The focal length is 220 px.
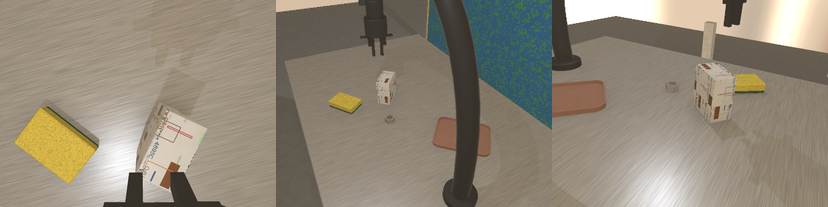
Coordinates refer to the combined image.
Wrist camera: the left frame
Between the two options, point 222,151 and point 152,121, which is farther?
point 222,151

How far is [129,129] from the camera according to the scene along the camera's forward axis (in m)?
0.343

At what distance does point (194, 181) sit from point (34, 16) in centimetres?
35.6

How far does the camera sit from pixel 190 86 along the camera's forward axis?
33.5 cm

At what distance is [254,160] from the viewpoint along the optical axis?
13.51 inches

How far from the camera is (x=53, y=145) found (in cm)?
32.0

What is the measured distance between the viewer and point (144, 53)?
332 mm

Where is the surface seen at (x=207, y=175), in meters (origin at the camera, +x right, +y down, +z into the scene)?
(0.111, 0.115, 0.347)

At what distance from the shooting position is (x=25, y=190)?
35.5cm

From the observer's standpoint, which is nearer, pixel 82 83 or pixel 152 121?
pixel 152 121

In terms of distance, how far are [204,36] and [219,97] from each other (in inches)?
3.73

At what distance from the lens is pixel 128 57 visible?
33.3cm

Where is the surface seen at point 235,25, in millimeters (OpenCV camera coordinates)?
(145, -116, 326)

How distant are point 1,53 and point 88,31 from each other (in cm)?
14.0

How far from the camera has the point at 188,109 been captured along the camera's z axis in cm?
33.8

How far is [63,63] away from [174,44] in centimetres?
17.2

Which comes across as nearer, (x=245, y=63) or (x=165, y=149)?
(x=165, y=149)
